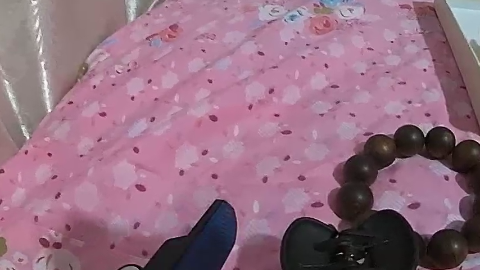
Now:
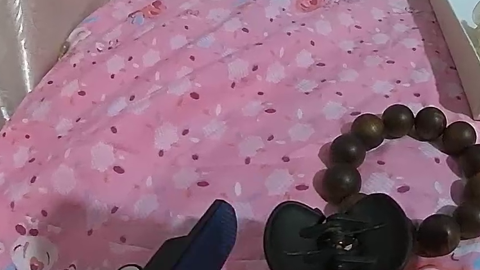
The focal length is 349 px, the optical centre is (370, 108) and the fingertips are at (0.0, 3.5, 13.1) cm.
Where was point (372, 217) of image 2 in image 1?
[381, 232]
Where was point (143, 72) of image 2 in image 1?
[162, 94]
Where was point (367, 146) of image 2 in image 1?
[379, 165]
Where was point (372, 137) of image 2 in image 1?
[384, 156]
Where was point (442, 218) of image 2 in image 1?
[451, 233]
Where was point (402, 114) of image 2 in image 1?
[413, 134]
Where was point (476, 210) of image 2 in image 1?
out of view
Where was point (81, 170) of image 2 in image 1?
[103, 188]
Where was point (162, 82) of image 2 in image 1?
[181, 104]
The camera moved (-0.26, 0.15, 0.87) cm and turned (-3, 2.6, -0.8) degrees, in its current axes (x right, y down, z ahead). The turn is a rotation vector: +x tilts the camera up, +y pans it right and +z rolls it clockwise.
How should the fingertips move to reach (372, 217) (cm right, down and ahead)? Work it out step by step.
Same point in image 1: (381, 232)
Lens distortion: small
With the camera's turn undone = (381, 232) rotated by (3, -2.6, 0.8) degrees = (364, 212)
Disparity in x = 364 - 372 = -8 px, too small to triangulate
Depth by eye ≈ 11.6 cm
Right of the camera ≈ 0.1 cm
Down from the camera ≈ 3.8 cm
Offset = (right, down, depth) - fingertips = (0.1, 3.8, 11.6) - (0.0, 3.5, 13.1) = (0.1, 0.3, -1.5) cm
If I closed now, would that point be between the fingertips? yes
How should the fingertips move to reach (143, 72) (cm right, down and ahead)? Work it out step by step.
Same point in image 1: (162, 94)
Lens distortion: too large to triangulate
Depth by eye ≈ 21.6 cm
Right of the camera ≈ -16.8 cm
Down from the camera ≈ -2.7 cm
Offset = (right, down, depth) - fingertips = (-16.8, -2.7, 21.6) - (0.0, 3.5, 13.1) = (-16.8, -6.2, 8.5) cm
If I closed now, would that point be between the fingertips? no
